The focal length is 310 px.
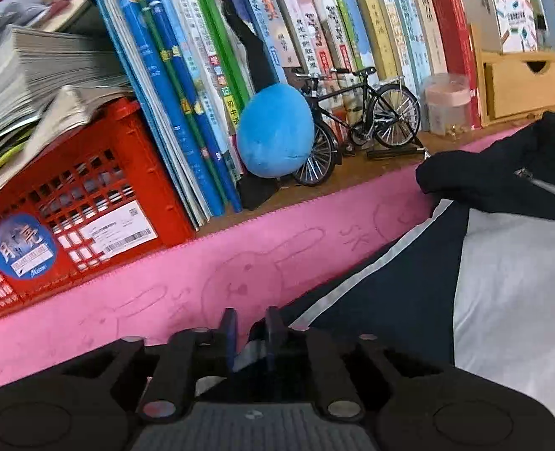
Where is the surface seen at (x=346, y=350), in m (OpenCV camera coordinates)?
(0.021, 0.037, 0.088)

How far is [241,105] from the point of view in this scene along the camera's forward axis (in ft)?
0.845

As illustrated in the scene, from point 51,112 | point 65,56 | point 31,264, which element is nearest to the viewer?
point 51,112

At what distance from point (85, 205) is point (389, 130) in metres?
0.300

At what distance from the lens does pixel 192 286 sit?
218 mm

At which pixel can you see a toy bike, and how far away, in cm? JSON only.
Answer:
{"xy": [364, 116], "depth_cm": 28.9}

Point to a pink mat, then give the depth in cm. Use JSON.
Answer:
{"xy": [179, 259], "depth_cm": 25.1}

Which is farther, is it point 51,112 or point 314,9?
point 314,9

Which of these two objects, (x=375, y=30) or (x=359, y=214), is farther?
(x=375, y=30)

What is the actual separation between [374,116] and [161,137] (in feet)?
0.656

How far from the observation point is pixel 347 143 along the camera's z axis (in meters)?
0.306

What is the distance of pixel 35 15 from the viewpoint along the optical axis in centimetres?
14.7

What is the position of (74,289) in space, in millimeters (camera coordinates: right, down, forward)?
(-197, 61, 257)

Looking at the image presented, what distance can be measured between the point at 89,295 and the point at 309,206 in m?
0.211

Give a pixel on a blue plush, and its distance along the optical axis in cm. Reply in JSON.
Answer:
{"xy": [275, 132], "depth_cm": 23.3}

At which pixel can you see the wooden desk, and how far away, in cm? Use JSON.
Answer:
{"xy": [389, 164], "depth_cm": 29.2}

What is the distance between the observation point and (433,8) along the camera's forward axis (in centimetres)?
26.2

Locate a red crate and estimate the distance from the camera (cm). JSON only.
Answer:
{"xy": [86, 217], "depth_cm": 24.7}

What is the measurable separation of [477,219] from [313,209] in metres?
0.132

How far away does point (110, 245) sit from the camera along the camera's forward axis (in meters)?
0.265

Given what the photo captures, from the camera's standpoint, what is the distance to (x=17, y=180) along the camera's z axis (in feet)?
0.678

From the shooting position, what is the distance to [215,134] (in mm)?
259

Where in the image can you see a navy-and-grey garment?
(507, 271)
